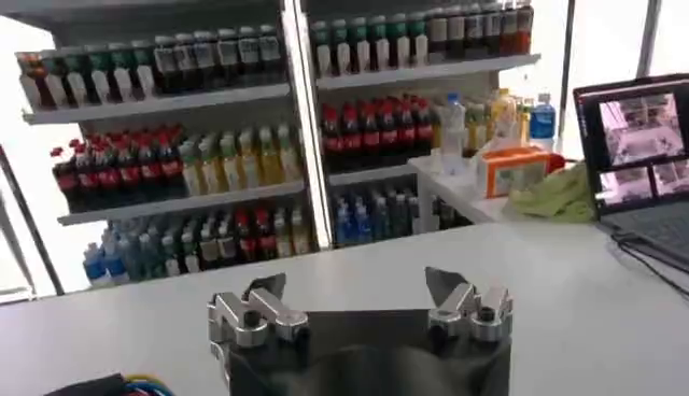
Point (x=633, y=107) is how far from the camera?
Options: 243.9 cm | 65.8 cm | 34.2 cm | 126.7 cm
65.8 cm
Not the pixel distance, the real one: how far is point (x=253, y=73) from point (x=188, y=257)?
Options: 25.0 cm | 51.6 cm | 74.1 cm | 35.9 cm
74.1 cm
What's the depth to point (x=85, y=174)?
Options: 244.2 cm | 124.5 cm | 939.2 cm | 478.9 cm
124.5 cm
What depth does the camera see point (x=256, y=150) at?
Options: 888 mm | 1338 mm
1338 mm
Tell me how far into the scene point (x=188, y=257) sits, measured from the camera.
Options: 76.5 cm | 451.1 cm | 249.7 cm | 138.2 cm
138.2 cm
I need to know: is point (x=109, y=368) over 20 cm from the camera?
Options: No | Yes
Yes
